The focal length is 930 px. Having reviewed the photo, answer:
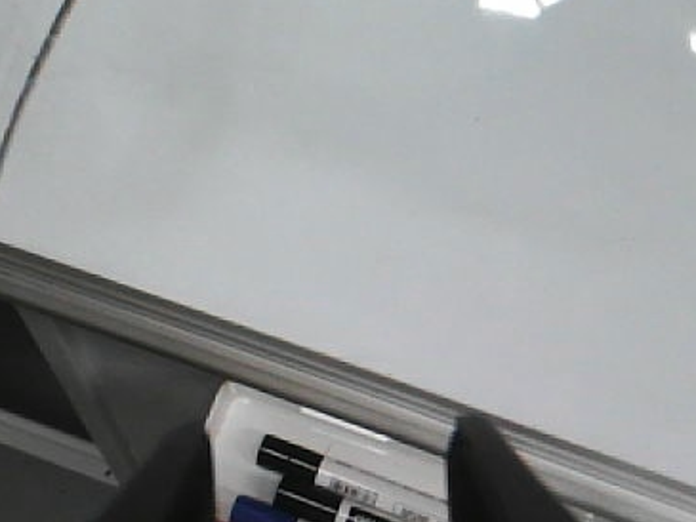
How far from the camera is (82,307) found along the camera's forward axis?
1.075 feet

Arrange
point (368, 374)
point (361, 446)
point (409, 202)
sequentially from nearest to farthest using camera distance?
1. point (409, 202)
2. point (368, 374)
3. point (361, 446)

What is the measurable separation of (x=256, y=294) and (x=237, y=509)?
16.8 centimetres

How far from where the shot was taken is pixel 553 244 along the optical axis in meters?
0.284

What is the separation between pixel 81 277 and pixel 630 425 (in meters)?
0.191

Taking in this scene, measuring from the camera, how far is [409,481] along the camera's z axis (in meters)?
0.443

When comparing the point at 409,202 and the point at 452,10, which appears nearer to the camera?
the point at 452,10

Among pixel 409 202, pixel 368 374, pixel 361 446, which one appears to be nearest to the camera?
pixel 409 202

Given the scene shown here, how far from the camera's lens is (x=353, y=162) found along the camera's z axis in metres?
0.290

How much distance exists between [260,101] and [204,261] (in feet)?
0.194

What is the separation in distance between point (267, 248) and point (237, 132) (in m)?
0.040

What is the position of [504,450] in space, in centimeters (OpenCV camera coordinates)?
(1.7, 2.1, 10.3)

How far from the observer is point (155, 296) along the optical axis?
32.3 centimetres

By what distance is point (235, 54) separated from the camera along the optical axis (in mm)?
288

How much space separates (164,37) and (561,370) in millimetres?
163

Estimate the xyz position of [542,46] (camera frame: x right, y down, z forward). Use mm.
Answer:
(55, -61, 265)

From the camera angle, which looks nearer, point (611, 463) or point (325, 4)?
point (325, 4)

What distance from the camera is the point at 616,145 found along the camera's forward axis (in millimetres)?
270

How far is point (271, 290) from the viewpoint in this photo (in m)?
0.312

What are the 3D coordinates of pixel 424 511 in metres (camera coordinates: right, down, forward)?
(0.035, 0.116, 0.439)

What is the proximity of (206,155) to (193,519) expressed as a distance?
220 mm

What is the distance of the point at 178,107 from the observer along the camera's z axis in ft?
0.979

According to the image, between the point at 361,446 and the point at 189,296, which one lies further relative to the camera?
the point at 361,446
